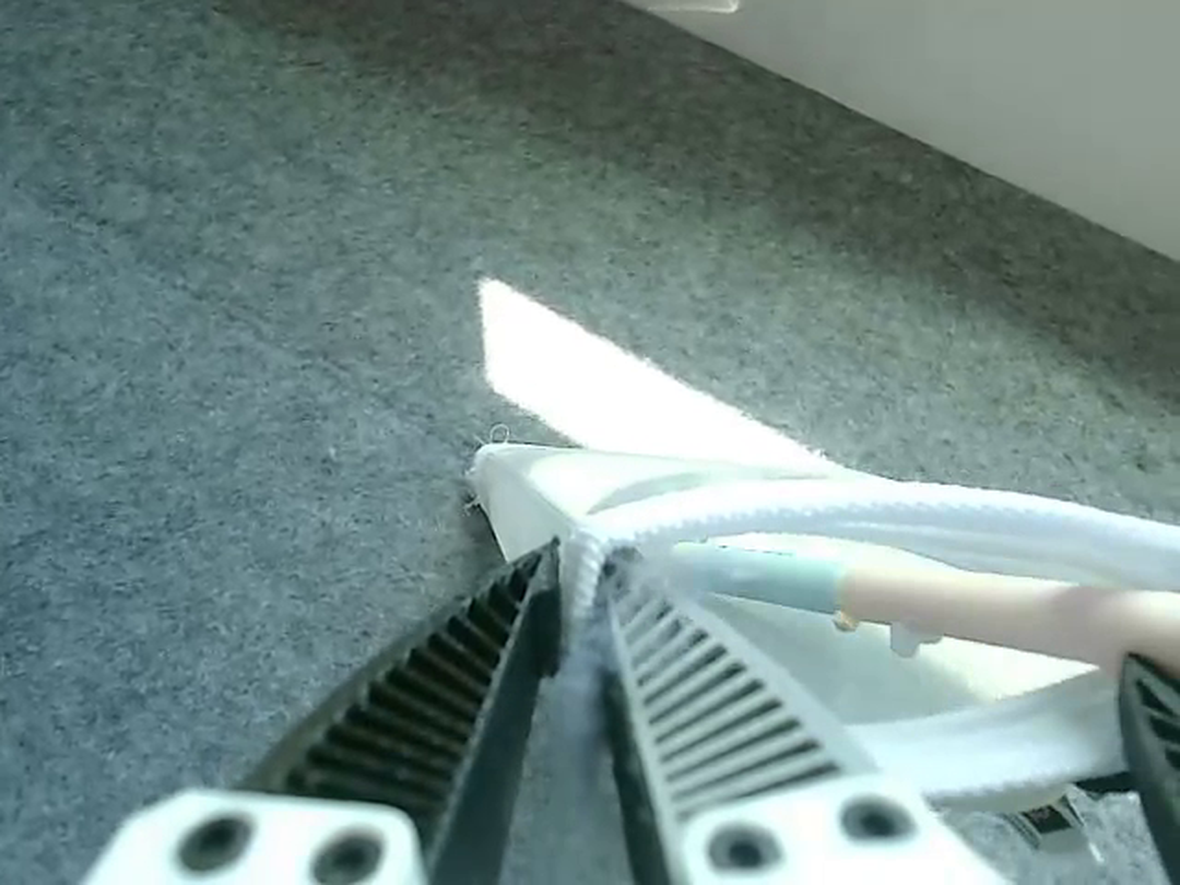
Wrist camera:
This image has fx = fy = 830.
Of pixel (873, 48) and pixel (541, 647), pixel (873, 48) is lower.
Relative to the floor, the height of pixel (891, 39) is 4.2 centimeters.
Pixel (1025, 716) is 16.9 centimeters above the floor.
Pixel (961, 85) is 3.5 centimeters above the floor.
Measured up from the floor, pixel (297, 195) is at 0.0 centimeters.
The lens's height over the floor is 28.0 centimeters.
